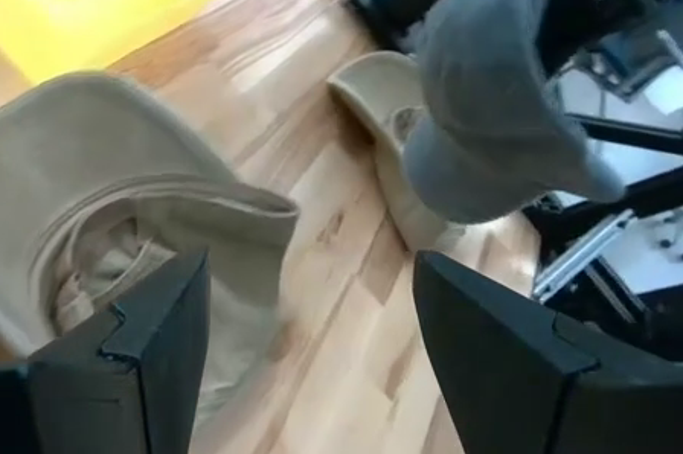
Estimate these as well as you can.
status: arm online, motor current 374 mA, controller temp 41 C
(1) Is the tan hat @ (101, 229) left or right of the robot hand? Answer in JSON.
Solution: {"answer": "left"}
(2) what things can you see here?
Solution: i can see a few hats, a wooden table, something yellow in the corner, black gripper jaws and some metal framing.
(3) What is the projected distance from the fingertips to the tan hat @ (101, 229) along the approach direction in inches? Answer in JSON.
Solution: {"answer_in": 7.2}
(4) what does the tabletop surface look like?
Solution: it has a light wood grain made up of strips in different shades.
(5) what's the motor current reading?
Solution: 374 mA
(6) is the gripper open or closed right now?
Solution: the gripper is open, with a gap between its two jaws.
